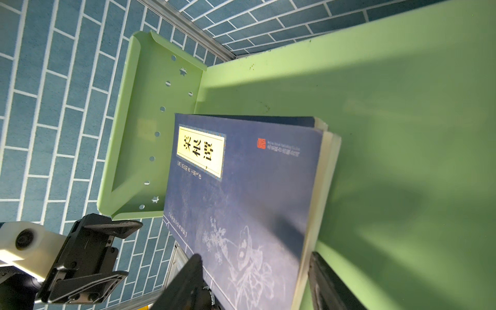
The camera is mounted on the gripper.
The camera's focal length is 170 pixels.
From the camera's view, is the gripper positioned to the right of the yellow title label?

yes

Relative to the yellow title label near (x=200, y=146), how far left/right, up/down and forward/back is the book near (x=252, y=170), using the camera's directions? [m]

right: 0.048 metres, down: 0.018 metres and back: 0.053 metres

